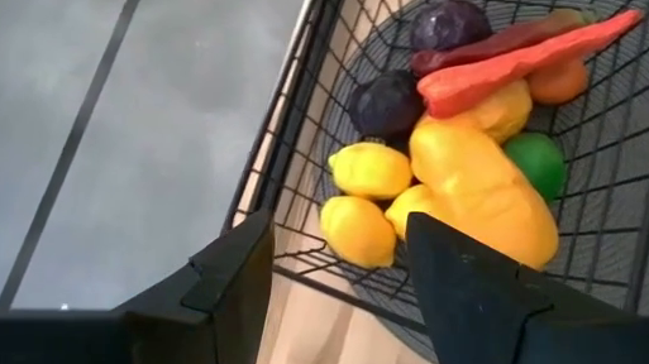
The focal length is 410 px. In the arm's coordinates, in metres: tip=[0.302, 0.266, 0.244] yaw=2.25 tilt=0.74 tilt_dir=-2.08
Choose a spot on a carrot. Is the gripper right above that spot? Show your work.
Carrot: at (530, 53)
Spot straight below the gripper: (424, 277)
Error right in the image ≈ 0.091 m
Error up in the image ≈ 0.144 m
Image right, in the arm's axes = (cos(yaw), sin(yaw)) = (cos(2.25), sin(2.25)) = (-0.628, 0.778)
Image up, in the arm's axes = (-sin(yaw), cos(yaw)) = (-0.778, -0.628)
Move = error right × image right + error up × image up = 0.091 × (-0.628, 0.778) + 0.144 × (-0.778, -0.628) = (-0.169, -0.020) m
New position = tip + move = (0.302, 0.266) + (-0.169, -0.020) = (0.133, 0.246) m
Distance to move = √((-0.169)² + (-0.020)²) = 0.170 m
Lined up (within 0.02 m)? 0.170 ≥ 0.02, so no
